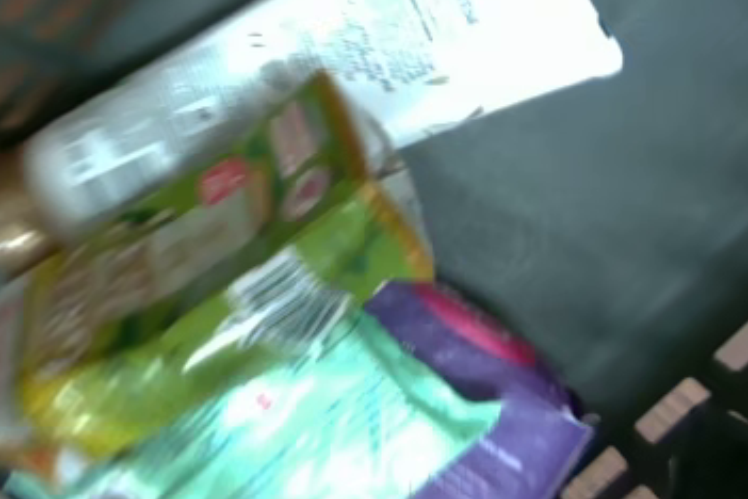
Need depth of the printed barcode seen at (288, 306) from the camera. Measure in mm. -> Somewhere near 166 mm.
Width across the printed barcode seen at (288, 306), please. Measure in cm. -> Roughly 2.4 cm.
